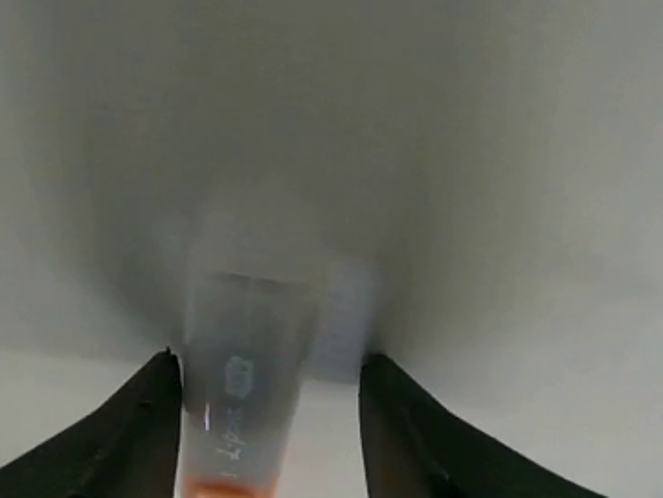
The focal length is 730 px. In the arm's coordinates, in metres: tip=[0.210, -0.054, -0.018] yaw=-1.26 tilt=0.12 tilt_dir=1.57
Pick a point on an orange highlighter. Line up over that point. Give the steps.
Orange highlighter: at (252, 322)
Where the gripper would land: (269, 367)
Offset right in the image ≈ -0.003 m
Offset up in the image ≈ 0.018 m
Image right, in the arm's axes = (cos(yaw), sin(yaw)) = (cos(-1.26), sin(-1.26)) = (0.306, -0.952)
Image up, in the arm's axes = (-sin(yaw), cos(yaw)) = (0.952, 0.306)
Move = offset right · image right + offset up · image up = -0.003 · (0.306, -0.952) + 0.018 · (0.952, 0.306) = (0.016, 0.008) m
New position = tip + move = (0.210, -0.054) + (0.016, 0.008) = (0.226, -0.046) m
Distance to move = √(0.016² + 0.008²) = 0.018 m
Lined up to begin with (within 0.02 m)? 0.018 < 0.02, so yes
